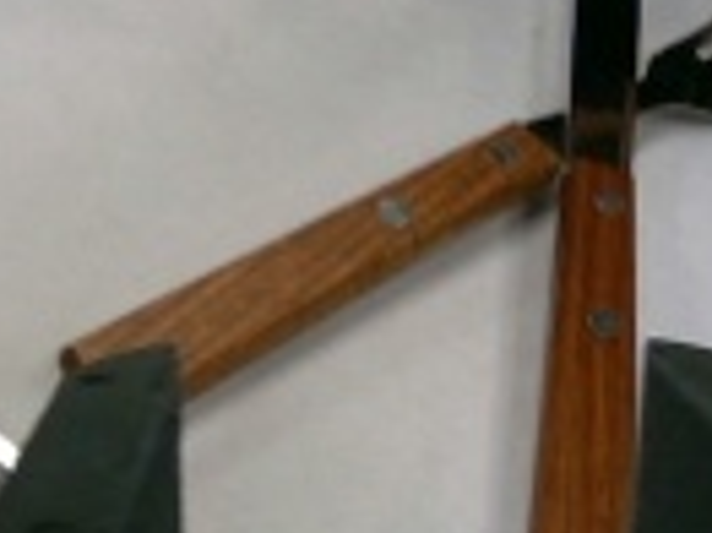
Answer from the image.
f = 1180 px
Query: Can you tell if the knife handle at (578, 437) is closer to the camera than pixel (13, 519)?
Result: no
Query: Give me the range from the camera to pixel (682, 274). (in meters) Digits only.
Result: 0.227
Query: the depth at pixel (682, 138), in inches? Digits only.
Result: 9.9
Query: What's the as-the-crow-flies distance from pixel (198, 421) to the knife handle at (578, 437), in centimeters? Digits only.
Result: 5.9
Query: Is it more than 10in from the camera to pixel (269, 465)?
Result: no
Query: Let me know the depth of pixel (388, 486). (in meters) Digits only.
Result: 0.183
